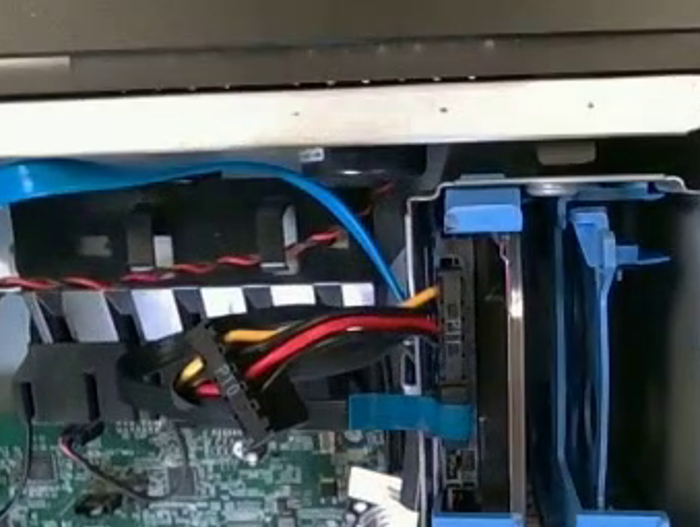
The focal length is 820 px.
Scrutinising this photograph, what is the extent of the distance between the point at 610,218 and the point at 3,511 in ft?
0.905

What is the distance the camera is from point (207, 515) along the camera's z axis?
0.339 meters

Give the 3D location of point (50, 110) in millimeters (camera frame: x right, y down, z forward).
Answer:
(-58, -29, 171)

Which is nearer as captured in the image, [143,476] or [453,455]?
[453,455]

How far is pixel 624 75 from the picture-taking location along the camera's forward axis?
0.156m

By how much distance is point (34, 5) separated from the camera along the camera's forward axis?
16.8 cm

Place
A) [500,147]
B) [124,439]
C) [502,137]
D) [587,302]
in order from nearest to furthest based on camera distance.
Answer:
[502,137] → [500,147] → [587,302] → [124,439]

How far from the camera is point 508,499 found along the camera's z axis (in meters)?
0.184

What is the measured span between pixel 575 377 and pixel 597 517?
0.046m

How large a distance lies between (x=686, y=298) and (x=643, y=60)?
0.074m

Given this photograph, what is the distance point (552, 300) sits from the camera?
215 mm

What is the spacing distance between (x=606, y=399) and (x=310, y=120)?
100mm

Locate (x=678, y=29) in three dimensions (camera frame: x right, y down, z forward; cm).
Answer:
(6.1, -4.3, 15.0)

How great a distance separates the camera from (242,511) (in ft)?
1.107

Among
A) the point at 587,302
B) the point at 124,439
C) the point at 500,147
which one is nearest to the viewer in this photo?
the point at 500,147

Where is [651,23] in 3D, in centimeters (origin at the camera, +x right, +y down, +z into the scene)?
(5.6, -4.4, 15.1)

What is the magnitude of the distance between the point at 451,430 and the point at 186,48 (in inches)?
3.75

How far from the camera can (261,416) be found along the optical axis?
0.479 feet

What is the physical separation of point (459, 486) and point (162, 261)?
0.107 metres

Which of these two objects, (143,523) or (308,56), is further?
(143,523)

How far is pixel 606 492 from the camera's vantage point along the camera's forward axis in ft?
0.666

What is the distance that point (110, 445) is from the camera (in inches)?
13.45

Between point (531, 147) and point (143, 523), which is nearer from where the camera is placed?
point (531, 147)
